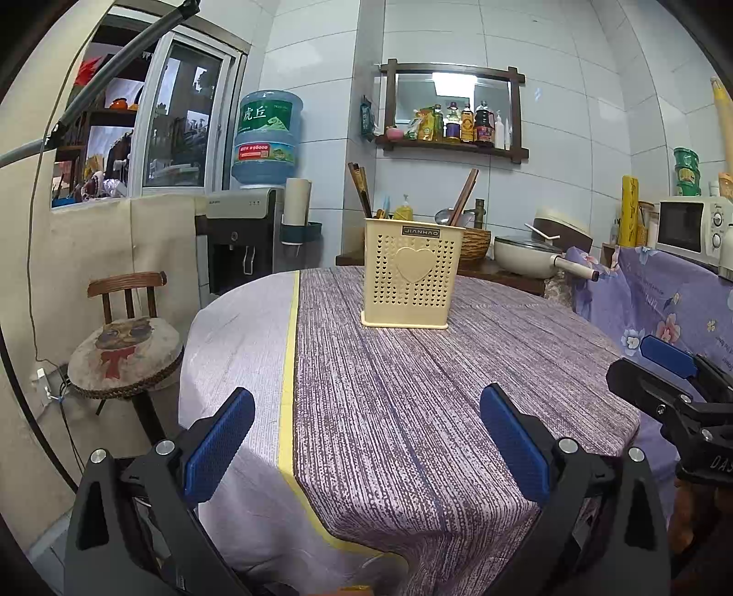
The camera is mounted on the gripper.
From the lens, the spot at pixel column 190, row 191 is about 89.0 cm away.
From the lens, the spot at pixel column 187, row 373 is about 25.4 cm away.
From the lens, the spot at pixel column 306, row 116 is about 98.3 cm away.
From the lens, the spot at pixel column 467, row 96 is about 109.1 cm away.
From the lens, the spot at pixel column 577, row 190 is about 105.9 cm away.
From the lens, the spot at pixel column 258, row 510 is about 17.6 cm away.
